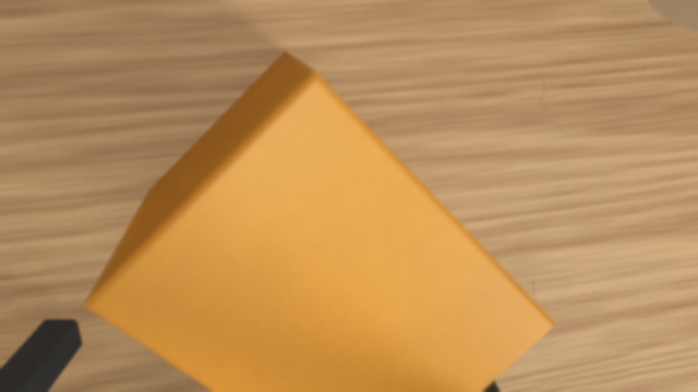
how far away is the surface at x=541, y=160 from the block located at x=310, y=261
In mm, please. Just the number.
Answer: 81
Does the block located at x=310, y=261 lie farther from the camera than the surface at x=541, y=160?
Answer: No.
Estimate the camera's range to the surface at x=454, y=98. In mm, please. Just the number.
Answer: 117
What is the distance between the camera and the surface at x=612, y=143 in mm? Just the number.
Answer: 129
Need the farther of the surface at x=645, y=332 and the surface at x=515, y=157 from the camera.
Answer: surface at x=645, y=332
